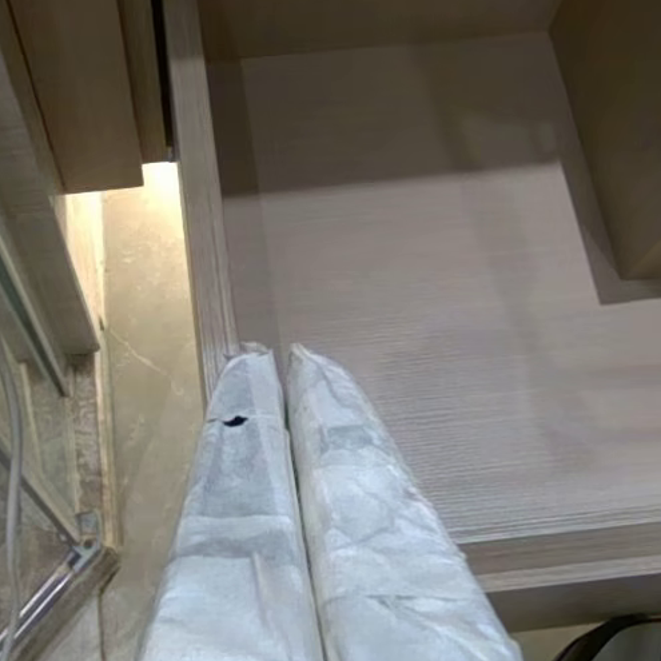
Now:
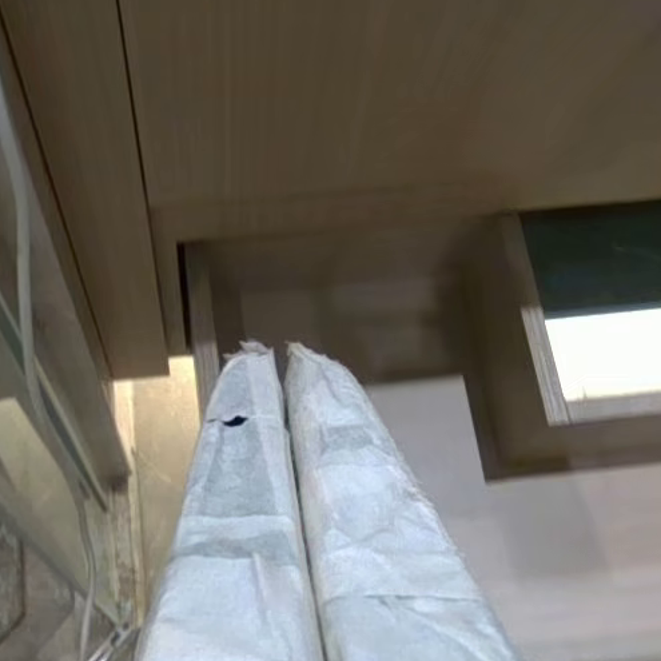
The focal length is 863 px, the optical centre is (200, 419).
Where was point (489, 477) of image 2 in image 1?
[604, 296]
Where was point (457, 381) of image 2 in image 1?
[550, 169]
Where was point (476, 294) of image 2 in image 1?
[577, 42]
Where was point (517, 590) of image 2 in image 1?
[654, 454]
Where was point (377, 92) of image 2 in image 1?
out of view
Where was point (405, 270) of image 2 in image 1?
[471, 21]
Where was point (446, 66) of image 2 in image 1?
out of view
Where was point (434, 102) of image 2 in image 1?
out of view
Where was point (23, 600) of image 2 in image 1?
out of view
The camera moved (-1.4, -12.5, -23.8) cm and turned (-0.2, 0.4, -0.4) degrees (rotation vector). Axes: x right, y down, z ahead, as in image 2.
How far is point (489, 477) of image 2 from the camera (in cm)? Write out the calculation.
Same point in image 1: (604, 296)
Lens distortion: small
With the camera's turn undone = (604, 296) rotated by (0.2, -0.4, 0.4) degrees = (598, 296)
Disparity in y = 296 − 477 = -181 px
Pixels from centre = 296 − 419 = -123 px
Depth = (focal length × move down − pixels from centre × move ahead) ÷ disparity = (863 × (-12.5) − (-123) × (-23.8)) ÷ (-181) = (-10787.5 − 2927.4) ÷ (-181) = -13714.9 ÷ (-181) = 75.8 cm
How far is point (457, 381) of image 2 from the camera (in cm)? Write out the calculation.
Same point in image 1: (550, 169)
Lens distortion: small
With the camera's turn undone = (550, 169) rotated by (0.2, -0.4, 0.4) degrees = (545, 169)
Disparity in y = 169 − 381 = -212 px
Pixels from centre = 169 − 419 = -250 px
Depth = (focal length × move down − pixels from centre × move ahead) ÷ disparity = (863 × (-12.5) − (-250) × (-23.8)) ÷ (-212) = (-10787.5 − 5950) ÷ (-212) = -16737.5 ÷ (-212) = 79.0 cm
